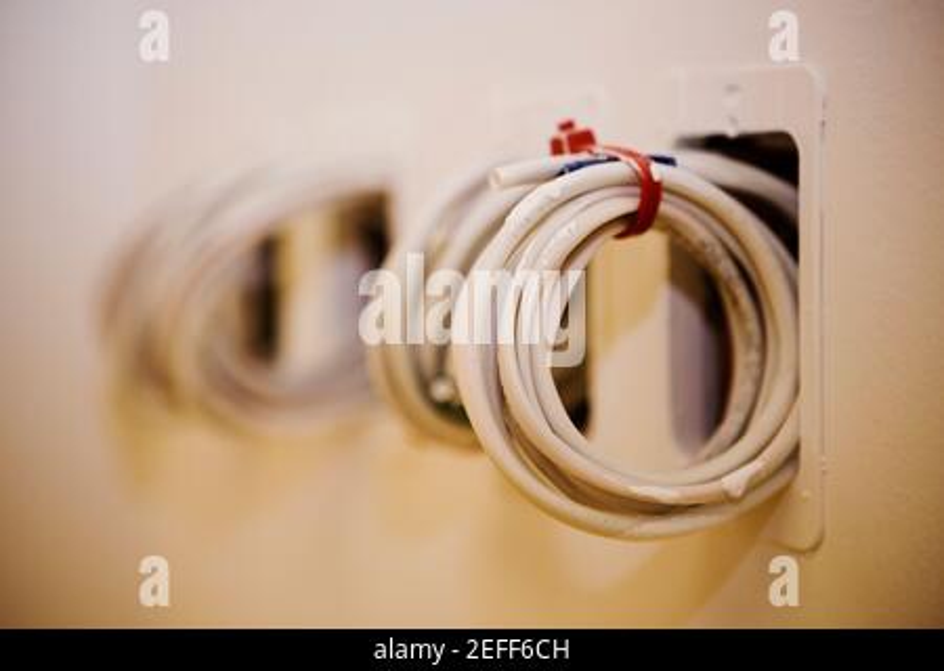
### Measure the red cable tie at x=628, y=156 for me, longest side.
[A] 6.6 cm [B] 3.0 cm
B

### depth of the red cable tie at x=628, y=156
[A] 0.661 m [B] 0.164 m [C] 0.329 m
C

